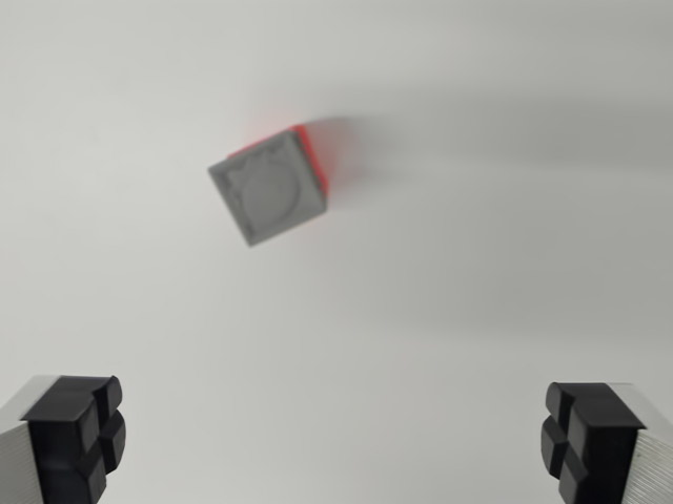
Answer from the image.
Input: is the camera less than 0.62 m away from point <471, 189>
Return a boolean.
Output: true
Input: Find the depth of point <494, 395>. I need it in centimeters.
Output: Roughly 47.4 cm from the viewpoint.
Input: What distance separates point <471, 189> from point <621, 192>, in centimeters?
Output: About 12.1 cm, straight-line.
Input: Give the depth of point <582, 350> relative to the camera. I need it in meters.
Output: Roughly 0.464 m from the viewpoint.
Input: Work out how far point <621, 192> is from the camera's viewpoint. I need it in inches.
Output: About 17.0 in from the camera.
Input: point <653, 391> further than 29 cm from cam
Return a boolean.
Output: true
